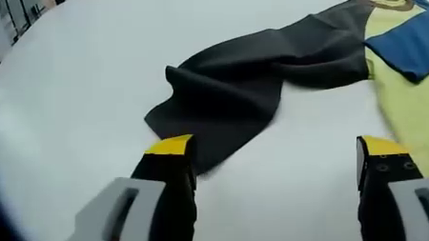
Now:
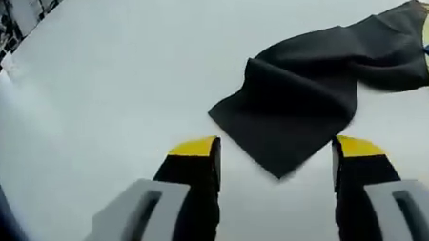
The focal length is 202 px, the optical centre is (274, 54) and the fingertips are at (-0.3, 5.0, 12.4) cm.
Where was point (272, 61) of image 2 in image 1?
[193, 69]
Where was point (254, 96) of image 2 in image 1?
[181, 103]
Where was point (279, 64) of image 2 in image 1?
[200, 71]
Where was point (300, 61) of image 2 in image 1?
[220, 66]
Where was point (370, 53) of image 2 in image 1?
[298, 52]
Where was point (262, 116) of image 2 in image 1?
[189, 120]
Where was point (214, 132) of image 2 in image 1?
[150, 137]
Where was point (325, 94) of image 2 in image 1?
[243, 97]
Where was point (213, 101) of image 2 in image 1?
[150, 109]
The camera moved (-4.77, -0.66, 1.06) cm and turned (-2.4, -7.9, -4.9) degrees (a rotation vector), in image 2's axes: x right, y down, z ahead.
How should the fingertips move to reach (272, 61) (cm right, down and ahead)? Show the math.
In image 1: (193, 69)
Lens distortion: too large to triangulate
Depth by eye ≈ 19.2 cm
Right of the camera = (x − centre x) × depth ÷ focal length = (272 − 274) × 19.2 ÷ 202 = -0.2 cm
Down from the camera = (y − centre y) × depth ÷ focal length = (61 − 54) × 19.2 ÷ 202 = 0.7 cm
Offset = (right, down, depth) − fingertips = (-0.2, 0.7, 19.2) − (-0.3, 5.0, 12.4) = (0.1, -4.3, 6.8) cm
Would the fingertips close on that exact spot? no
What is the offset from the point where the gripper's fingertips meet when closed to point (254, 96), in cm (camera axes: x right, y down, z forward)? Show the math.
In image 1: (181, 103)
Lens distortion: too large to triangulate
Depth by eye ≈ 17.0 cm
Right of the camera = (x − centre x) × depth ÷ focal length = (254 − 274) × 17.0 ÷ 202 = -1.7 cm
Down from the camera = (y − centre y) × depth ÷ focal length = (96 − 54) × 17.0 ÷ 202 = 3.5 cm
Offset = (right, down, depth) − fingertips = (-1.7, 3.5, 17.0) − (-0.3, 5.0, 12.4) = (-1.4, -1.5, 4.6) cm
Would the fingertips close on that exact spot? no
